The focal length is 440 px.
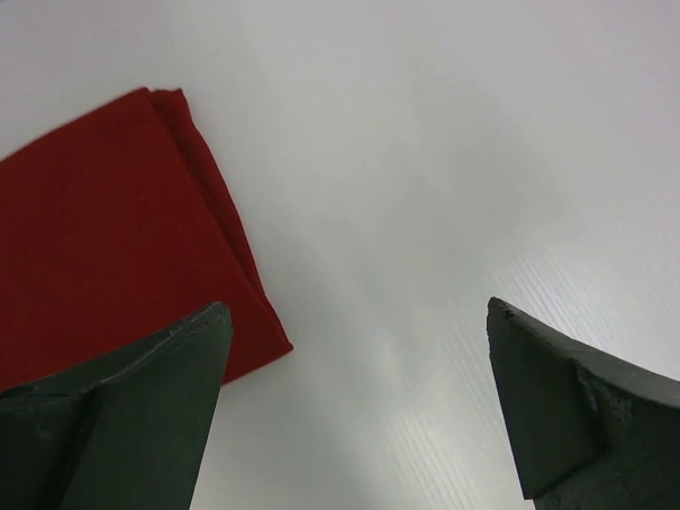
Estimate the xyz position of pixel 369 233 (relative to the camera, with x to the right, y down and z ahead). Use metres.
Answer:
(0.022, -0.017, 0.333)

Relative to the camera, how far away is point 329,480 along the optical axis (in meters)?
0.297

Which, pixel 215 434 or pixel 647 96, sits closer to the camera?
pixel 215 434

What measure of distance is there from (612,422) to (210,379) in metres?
0.102

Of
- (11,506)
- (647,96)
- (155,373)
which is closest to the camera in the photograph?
(11,506)

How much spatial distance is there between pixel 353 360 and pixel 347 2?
0.986 feet

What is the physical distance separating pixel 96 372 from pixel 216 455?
9.74 inches

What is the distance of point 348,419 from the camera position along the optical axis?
0.305 m

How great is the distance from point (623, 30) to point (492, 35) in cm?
11.1

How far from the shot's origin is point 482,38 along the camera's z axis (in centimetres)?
36.5

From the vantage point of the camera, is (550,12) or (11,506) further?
(550,12)

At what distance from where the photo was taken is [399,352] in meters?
0.313

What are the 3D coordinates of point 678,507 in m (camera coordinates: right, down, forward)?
(0.049, 0.036, 0.061)

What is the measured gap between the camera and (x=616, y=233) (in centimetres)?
32.5

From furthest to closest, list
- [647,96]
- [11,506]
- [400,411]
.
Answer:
[647,96]
[400,411]
[11,506]

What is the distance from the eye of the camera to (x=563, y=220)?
12.94 inches

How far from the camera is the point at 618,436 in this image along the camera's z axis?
0.071 meters

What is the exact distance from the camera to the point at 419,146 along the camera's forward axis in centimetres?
34.6

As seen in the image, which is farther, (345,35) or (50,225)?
(345,35)

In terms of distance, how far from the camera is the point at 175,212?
0.316m

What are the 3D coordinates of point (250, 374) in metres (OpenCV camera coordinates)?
(-0.064, 0.085, 0.313)

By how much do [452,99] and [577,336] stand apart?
207 millimetres

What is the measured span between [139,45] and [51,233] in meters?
0.180
